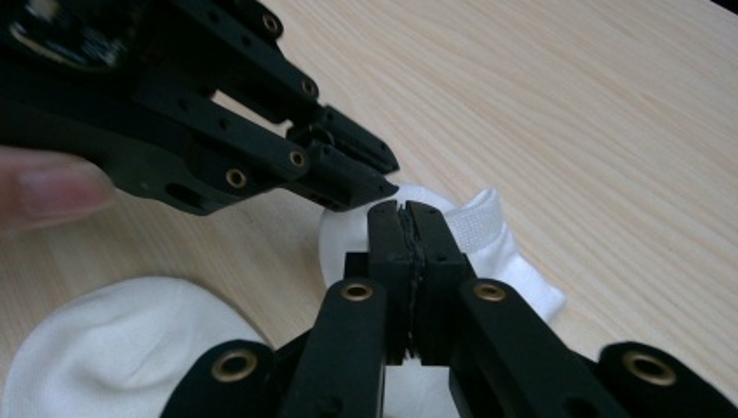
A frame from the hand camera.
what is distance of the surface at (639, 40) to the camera About 28 centimeters.
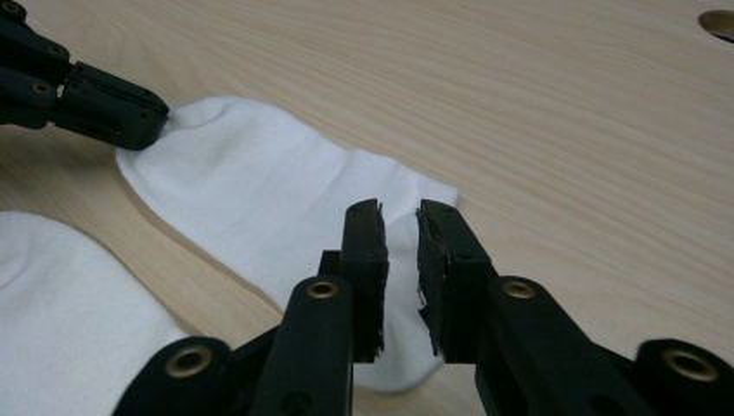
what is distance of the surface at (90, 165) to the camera About 19 centimeters.
